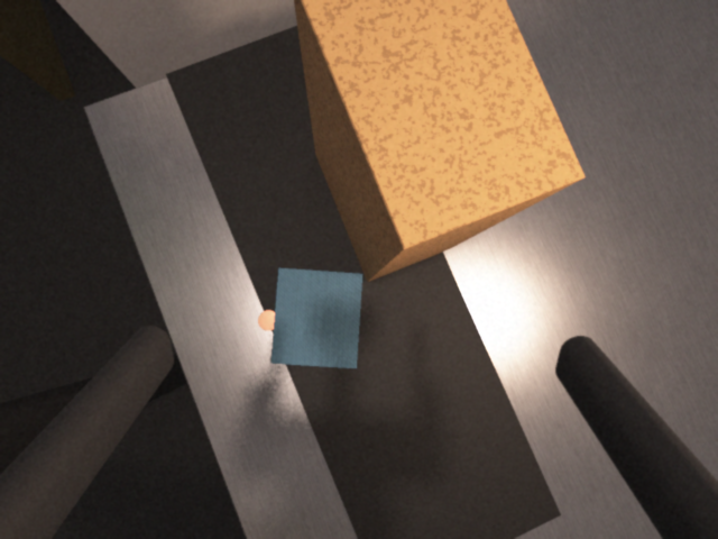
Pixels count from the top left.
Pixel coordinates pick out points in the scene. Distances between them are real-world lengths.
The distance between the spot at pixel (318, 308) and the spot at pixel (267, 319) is 10 centimetres.
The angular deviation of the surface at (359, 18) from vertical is 90°.
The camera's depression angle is 84°.
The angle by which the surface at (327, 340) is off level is 0°.
